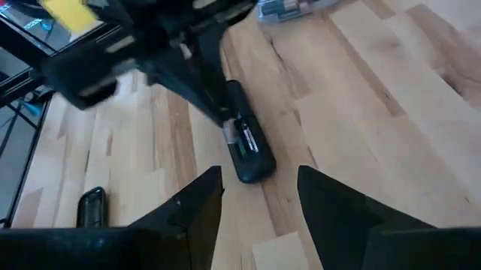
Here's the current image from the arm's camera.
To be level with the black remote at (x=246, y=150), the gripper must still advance 13 cm.
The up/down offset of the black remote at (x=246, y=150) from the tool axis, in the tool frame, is 5 cm down.
